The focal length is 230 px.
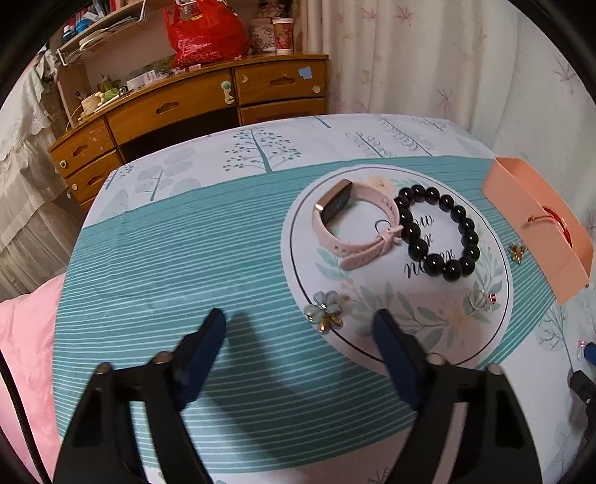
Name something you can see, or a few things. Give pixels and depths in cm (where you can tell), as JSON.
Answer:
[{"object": "pink watch", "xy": [350, 227], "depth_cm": 16.6}, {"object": "blue flower brooch", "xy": [325, 311], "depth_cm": 12.7}, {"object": "black bead bracelet", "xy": [436, 233]}]

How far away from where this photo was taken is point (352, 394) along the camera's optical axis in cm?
9.9

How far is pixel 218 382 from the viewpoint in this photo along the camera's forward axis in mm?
104

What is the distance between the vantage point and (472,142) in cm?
28.8

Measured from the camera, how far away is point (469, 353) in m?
0.103

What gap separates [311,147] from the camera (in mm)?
241

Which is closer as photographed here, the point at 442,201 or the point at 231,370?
the point at 231,370

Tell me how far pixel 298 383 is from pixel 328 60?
0.926 meters

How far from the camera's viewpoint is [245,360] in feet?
0.368

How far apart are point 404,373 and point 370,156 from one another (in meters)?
0.224

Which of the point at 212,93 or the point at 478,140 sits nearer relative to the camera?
the point at 478,140

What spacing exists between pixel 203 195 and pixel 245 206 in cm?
4.9

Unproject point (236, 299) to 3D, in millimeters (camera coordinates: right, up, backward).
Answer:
(-37, -28, -135)

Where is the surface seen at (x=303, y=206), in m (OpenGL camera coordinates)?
(0.005, 0.037, -0.181)

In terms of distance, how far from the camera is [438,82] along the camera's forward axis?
13.70 inches

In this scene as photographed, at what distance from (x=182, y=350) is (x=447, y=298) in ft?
0.505

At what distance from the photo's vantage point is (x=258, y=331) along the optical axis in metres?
0.122

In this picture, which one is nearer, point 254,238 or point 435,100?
point 254,238
